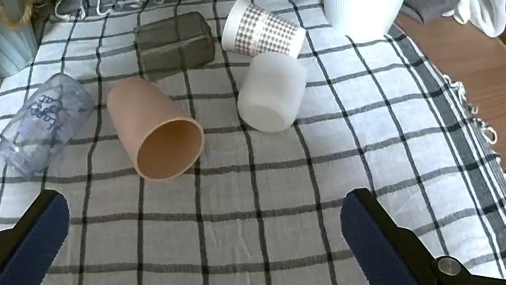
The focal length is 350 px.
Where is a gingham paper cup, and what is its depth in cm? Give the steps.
Pixel: (262, 34)
Endpoints: (225, 21), (299, 51)
Apparent span = sqrt((299 - 225)^2 + (51 - 21)^2) = 80 px
Actual span: about 9.7 cm
Distance = focal length * actual span / apparent span = 350 * 9.7 / 80 = 42.4 cm
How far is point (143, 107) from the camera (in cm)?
33.0
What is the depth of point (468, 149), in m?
0.315
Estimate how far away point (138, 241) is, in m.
0.310
